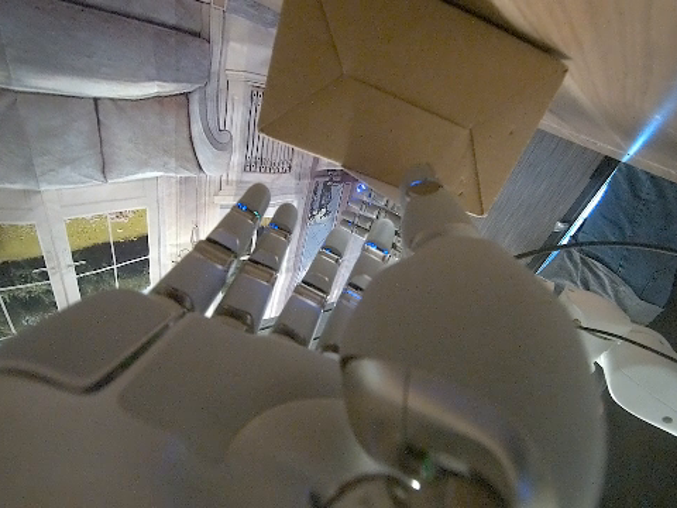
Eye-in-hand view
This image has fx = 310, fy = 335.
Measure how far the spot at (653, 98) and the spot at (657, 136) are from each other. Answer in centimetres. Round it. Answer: Approx. 13 centimeters
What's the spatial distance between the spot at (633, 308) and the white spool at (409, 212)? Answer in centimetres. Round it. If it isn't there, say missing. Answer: missing
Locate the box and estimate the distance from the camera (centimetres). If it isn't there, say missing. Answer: (402, 85), 17 centimeters
